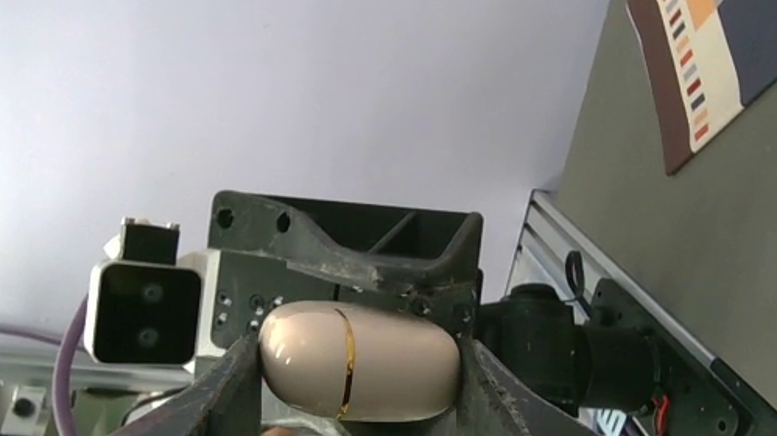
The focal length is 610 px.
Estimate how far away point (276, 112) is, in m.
0.650
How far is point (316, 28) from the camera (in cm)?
61.9
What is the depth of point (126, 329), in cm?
24.3
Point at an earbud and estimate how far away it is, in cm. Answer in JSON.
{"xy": [338, 360], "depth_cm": 12.8}
